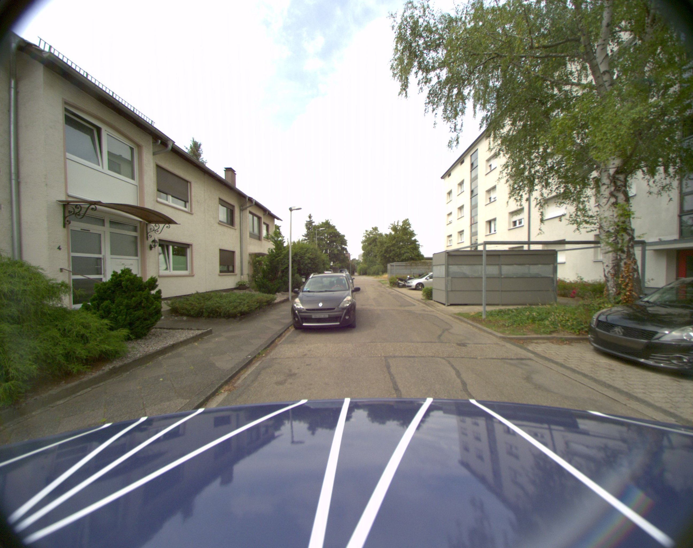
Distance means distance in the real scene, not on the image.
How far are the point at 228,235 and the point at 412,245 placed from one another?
21.3 meters

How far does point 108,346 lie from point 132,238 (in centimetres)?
534

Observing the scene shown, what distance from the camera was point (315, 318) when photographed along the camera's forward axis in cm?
575

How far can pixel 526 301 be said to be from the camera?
988cm

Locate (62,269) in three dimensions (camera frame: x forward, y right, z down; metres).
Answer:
(5.50, -6.46, -0.17)

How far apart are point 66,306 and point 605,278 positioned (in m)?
10.9

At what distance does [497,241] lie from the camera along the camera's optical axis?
20.5 m

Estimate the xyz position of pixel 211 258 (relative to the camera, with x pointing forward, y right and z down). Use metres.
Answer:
(12.33, -6.92, -0.90)

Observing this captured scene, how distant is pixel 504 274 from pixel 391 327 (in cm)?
594

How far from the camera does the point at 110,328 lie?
4.02 m

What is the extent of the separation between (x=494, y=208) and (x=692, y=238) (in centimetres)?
1229

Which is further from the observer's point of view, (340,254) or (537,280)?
(340,254)

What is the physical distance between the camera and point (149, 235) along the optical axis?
7801 millimetres

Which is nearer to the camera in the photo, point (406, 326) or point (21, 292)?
point (21, 292)

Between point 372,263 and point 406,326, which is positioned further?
point 372,263

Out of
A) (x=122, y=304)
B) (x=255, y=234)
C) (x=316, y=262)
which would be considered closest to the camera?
(x=122, y=304)

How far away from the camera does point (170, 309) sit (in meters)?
6.90

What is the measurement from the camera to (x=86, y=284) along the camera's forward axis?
5988 millimetres

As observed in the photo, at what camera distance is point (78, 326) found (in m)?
3.41

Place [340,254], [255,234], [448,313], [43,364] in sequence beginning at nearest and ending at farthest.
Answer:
1. [43,364]
2. [448,313]
3. [255,234]
4. [340,254]

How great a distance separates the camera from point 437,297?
10.9m

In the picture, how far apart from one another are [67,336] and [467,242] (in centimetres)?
2846

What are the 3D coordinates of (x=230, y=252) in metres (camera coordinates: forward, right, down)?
(14.18, -6.85, -1.40)
